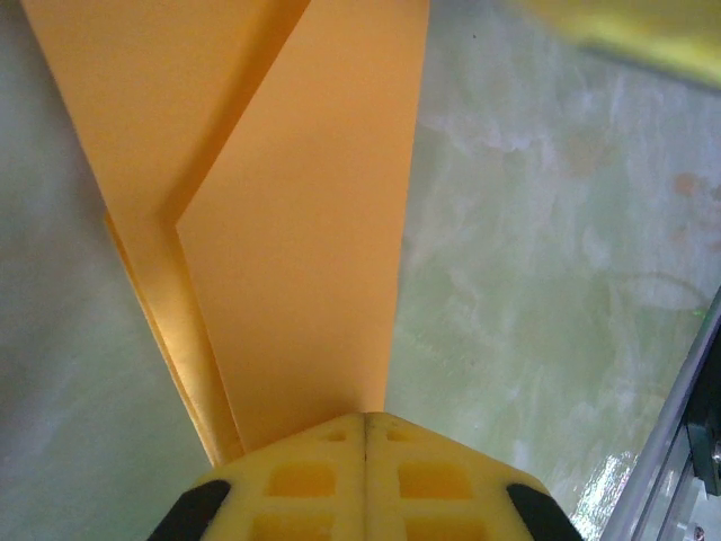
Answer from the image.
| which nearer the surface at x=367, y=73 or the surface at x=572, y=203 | the surface at x=367, y=73 |
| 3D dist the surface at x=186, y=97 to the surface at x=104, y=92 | 0.011 meters |
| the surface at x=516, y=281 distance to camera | 0.136 meters |
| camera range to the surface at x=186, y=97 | 0.068 meters |
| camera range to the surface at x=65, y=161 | 0.062 meters |
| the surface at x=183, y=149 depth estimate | 0.068 meters |
